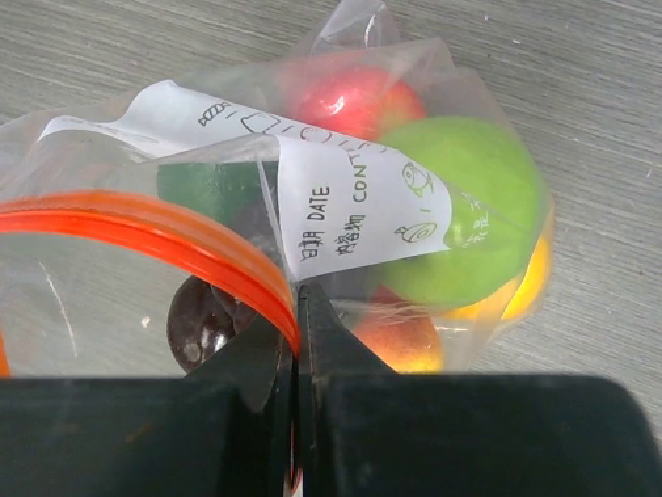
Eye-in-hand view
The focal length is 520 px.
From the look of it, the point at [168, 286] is 36.6 cm from the camera.
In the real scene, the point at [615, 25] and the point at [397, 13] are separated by 11.7 cm, point to point.
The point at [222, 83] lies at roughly 31.8 cm from the camera.
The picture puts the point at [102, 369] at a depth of 39.3 cm.
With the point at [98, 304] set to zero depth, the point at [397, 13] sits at -8.5 cm.
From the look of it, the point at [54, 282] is 38.4 cm from the camera.
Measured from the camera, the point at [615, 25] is 27.8 cm away.
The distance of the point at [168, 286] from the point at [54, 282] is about 9.7 cm.
